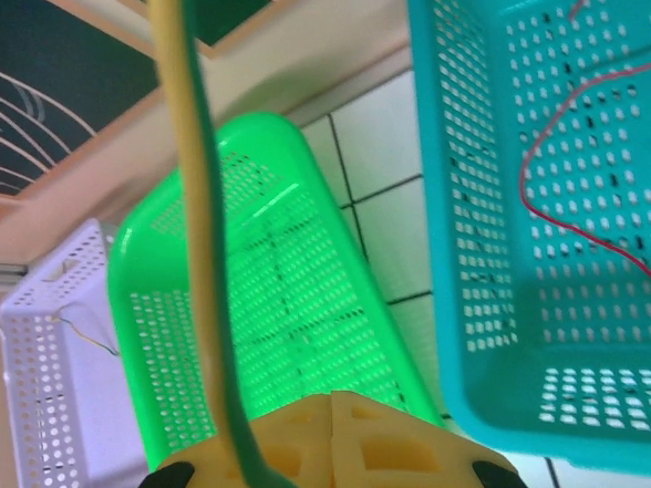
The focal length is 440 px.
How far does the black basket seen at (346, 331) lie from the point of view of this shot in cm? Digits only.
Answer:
can't see any black basket
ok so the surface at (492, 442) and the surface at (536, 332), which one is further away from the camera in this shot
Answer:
surface at (536, 332)
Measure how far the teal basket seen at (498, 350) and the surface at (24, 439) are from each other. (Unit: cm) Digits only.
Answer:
58.7
